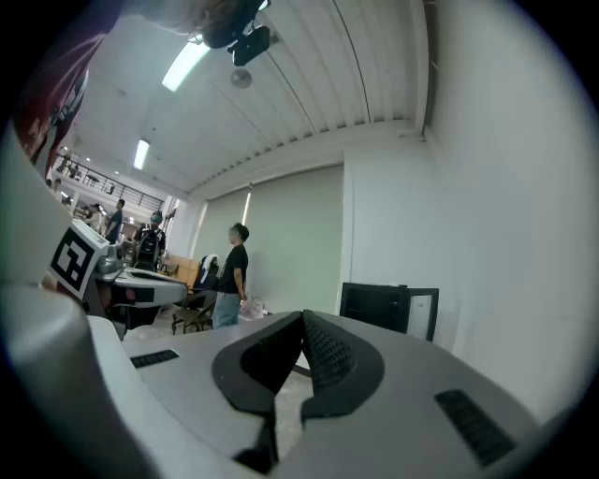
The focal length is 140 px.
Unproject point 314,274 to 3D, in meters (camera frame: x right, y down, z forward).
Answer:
(0.156, 0.432, 1.658)

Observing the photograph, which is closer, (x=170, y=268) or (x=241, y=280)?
(x=241, y=280)

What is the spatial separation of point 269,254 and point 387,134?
2421mm

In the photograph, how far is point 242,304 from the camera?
6.199 feet

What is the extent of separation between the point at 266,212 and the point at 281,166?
0.868 m

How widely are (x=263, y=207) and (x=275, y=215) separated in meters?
0.380

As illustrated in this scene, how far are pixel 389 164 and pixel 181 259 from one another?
4948 mm

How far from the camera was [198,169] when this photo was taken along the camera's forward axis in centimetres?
288.7

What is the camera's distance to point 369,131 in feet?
5.234

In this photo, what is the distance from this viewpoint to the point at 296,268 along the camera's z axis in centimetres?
180.4

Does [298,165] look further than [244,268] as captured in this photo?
Yes

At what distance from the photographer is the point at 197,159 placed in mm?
2526

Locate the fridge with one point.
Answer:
(386, 306)

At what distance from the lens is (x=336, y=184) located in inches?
72.05

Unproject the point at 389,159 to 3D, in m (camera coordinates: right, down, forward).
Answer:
(1.083, -0.966, 1.426)

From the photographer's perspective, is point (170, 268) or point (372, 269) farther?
point (170, 268)

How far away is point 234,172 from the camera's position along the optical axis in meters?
2.874

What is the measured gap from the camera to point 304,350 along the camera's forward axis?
9.3 cm
